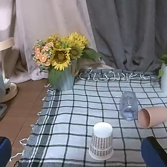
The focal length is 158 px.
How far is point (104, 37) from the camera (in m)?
0.806
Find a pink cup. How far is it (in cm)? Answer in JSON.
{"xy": [153, 117], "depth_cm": 48.0}
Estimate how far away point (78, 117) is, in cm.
59.2
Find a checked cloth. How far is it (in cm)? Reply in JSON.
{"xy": [68, 114], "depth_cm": 61.1}
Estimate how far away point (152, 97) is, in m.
0.693
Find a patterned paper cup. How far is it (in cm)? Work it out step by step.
Pixel: (101, 145)
Opposite edges: (90, 141), (112, 141)
Apparent span = 112 - 90 = 22 px
Actual span: about 5.8 cm
Distance from the camera = focal length * actual span / apparent span = 158 * 5.8 / 22 = 41.7 cm
